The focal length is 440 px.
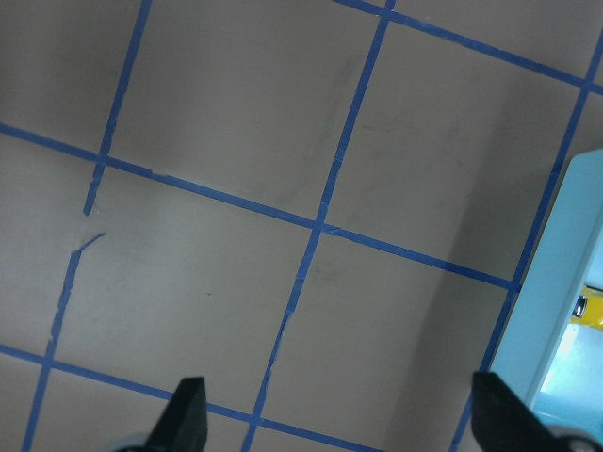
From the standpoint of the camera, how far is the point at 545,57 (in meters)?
0.475

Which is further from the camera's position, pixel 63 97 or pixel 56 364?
pixel 56 364

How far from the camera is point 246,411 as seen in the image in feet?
1.670

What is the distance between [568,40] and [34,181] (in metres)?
0.599

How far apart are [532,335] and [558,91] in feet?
0.871

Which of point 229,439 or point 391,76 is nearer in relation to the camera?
point 391,76

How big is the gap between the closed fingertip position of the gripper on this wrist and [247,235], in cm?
33.7

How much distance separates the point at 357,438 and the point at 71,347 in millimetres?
346

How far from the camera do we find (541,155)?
0.486 m

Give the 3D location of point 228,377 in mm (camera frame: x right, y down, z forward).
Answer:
(-86, 174, 503)

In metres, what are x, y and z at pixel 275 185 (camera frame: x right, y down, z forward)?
(-0.031, -0.045, 0.481)

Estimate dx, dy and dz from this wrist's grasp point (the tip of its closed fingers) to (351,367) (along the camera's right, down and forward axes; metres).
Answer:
(0.044, 0.106, 0.347)

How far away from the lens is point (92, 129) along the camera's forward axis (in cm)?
46.8

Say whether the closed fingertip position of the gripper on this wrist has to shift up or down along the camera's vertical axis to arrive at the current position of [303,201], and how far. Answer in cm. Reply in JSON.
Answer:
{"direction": "up", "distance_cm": 8.5}

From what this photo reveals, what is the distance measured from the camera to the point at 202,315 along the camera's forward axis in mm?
494

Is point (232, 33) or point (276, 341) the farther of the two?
point (276, 341)

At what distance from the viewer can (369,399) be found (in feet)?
1.679

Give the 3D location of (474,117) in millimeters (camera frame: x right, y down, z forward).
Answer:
(187, -119, 479)

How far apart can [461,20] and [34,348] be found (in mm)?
593

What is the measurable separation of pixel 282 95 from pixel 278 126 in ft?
0.108

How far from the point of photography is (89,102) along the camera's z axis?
46.4cm

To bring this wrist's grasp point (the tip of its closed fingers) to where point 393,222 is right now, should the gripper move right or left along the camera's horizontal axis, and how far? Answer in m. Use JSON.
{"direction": "right", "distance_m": 0.089}

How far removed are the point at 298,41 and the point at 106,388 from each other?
44.1 centimetres

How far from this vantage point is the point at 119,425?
1.659 ft

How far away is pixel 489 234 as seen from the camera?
19.46 inches
